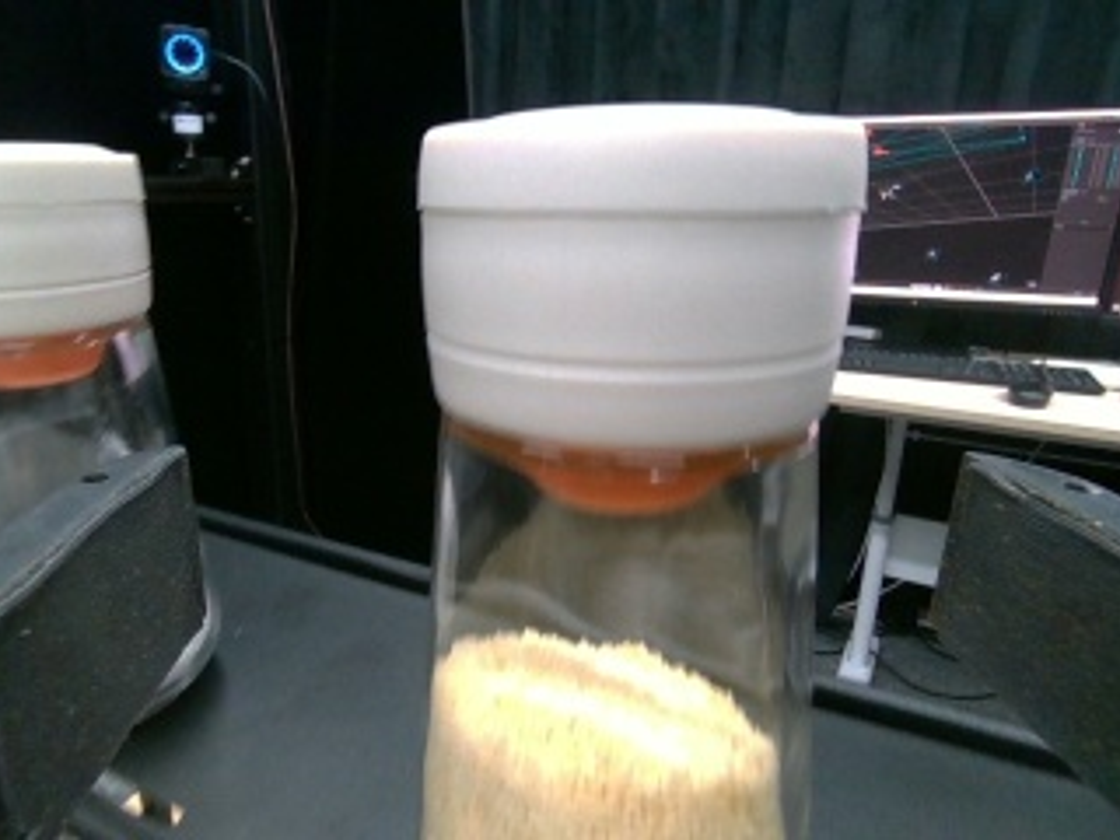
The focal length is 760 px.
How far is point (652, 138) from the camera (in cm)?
6.9
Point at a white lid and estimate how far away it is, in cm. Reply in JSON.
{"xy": [638, 229], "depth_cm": 7.2}
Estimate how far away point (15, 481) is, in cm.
14.9
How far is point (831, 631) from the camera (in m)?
2.107
